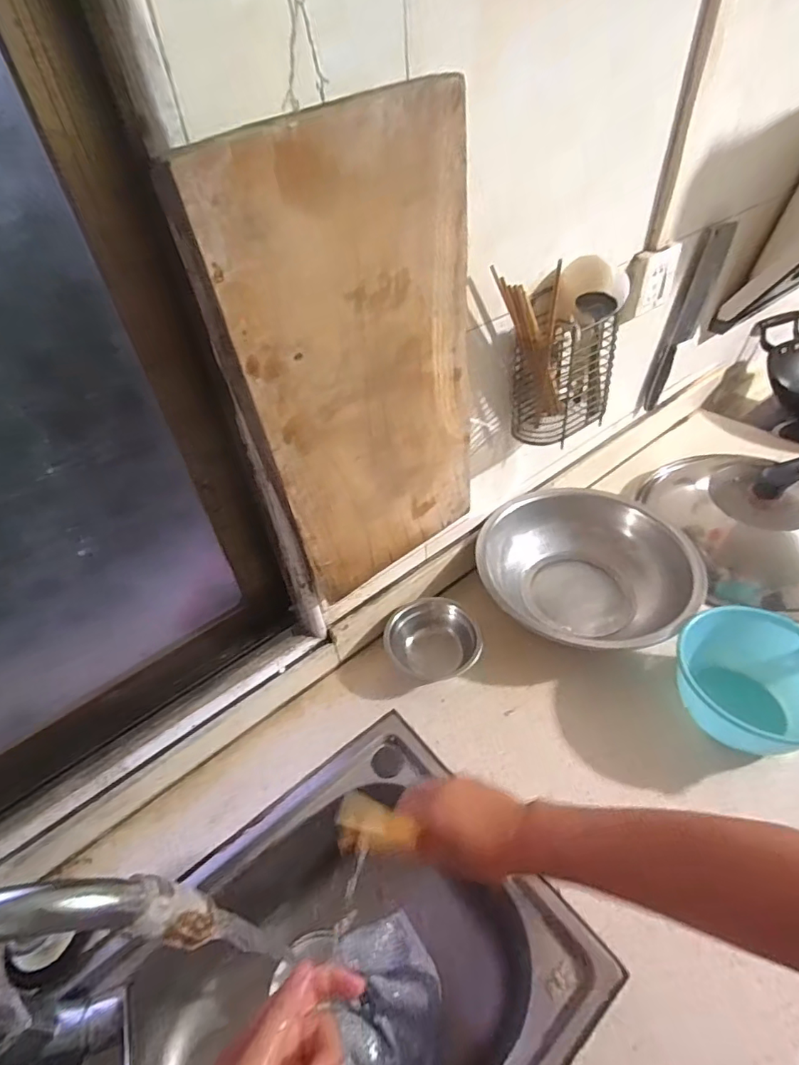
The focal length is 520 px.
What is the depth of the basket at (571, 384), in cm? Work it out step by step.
Edges: (563, 324), (562, 446)
Actual size ≈ 16.4 cm
Size in the image = sqrt((563 - 562)^2 + (446 - 324)^2) = 122 px
Distance = focal length * actual size / size in the image = 520 * 16.4 / 122 = 69.9 cm
